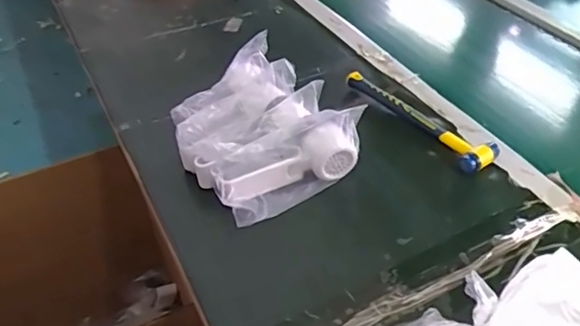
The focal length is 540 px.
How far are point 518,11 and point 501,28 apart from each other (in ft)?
3.315

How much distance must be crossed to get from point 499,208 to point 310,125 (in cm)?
24.1

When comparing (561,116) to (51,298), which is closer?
(51,298)

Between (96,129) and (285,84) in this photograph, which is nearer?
(285,84)

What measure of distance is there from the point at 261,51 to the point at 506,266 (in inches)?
16.34

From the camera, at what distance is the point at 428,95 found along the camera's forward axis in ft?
2.583

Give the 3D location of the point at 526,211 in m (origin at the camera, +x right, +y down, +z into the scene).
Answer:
(0.273, 0.056, 0.617)

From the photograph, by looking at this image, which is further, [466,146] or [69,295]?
[69,295]

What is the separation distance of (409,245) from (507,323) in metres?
0.155

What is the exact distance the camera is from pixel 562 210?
0.607m

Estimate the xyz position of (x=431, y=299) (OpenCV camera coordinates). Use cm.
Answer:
(13.9, 13.5, 52.7)

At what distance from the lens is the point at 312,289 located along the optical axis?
54.4 centimetres

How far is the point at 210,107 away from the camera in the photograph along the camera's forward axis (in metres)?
0.648

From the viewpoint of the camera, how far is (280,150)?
0.612m

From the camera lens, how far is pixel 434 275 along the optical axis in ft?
1.818

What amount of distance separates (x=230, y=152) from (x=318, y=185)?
0.393 feet

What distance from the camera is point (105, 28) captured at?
99.7 centimetres

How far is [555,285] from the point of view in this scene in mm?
469

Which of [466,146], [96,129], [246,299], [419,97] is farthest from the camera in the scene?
[96,129]

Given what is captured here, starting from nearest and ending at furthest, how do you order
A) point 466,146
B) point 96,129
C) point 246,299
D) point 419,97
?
point 246,299
point 466,146
point 419,97
point 96,129

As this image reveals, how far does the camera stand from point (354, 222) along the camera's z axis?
2.021 ft

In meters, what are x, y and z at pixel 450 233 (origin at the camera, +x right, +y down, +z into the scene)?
(0.178, 0.079, 0.593)

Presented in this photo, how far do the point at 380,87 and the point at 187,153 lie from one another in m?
0.301
